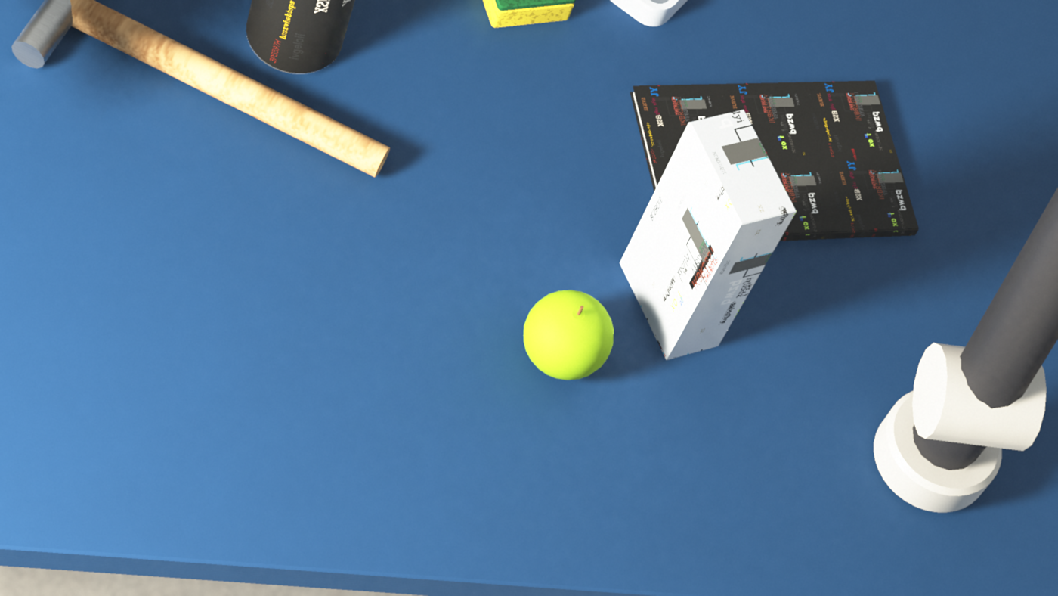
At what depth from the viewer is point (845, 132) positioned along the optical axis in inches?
81.19

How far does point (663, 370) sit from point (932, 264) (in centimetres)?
25.2

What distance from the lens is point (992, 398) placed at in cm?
181.2

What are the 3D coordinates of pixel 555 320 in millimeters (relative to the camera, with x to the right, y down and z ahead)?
(19, 16, 1855)

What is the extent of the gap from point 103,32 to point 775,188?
518 mm

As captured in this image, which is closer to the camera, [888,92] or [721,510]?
[721,510]

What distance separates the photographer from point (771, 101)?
6.763 ft

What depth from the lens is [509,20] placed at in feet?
6.699

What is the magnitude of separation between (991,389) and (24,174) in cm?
70.0

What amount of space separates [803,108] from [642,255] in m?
0.229

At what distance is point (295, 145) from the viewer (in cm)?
194.9

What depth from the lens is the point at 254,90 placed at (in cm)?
193.4

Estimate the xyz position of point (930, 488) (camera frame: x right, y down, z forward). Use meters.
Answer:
(0.288, 0.136, 1.883)

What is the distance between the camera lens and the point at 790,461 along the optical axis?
1906mm

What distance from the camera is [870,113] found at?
2078 mm

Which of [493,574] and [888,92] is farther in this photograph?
[888,92]

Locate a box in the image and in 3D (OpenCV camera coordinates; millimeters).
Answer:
[706,234], at (123, -44, 1819)

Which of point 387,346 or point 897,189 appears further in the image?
point 897,189
